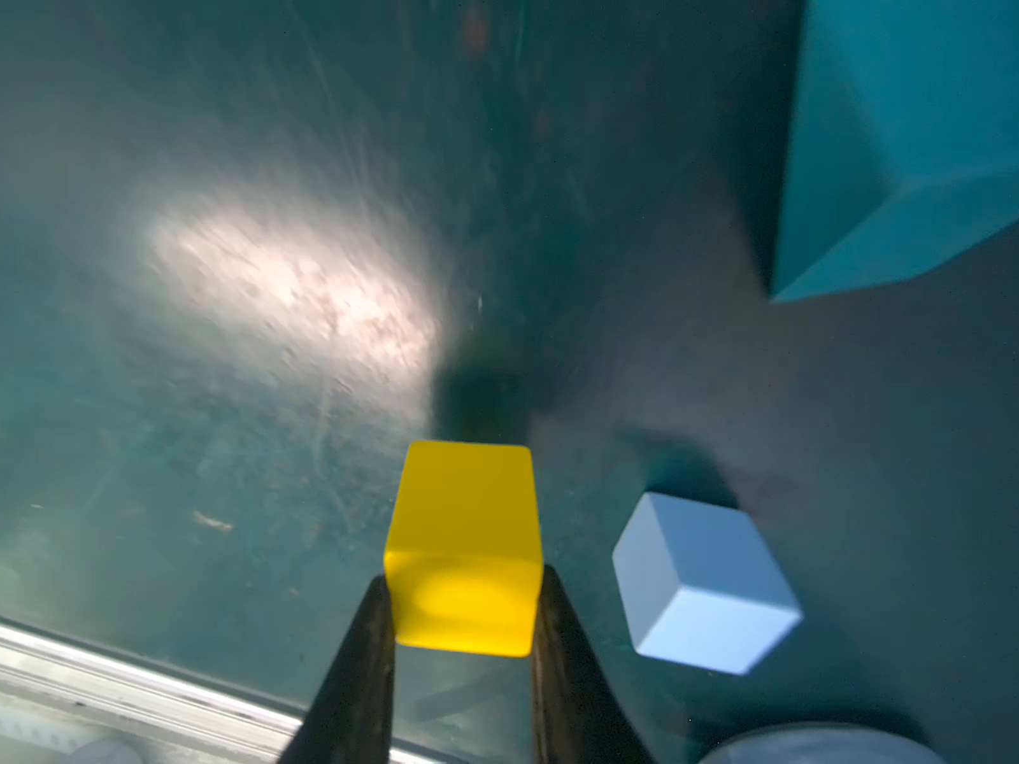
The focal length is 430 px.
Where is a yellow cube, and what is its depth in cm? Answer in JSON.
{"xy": [465, 552], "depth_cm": 7.8}
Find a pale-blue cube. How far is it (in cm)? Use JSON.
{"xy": [711, 606], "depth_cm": 10.5}
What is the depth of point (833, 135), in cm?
7.1
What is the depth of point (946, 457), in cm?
11.4
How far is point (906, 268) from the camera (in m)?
0.09
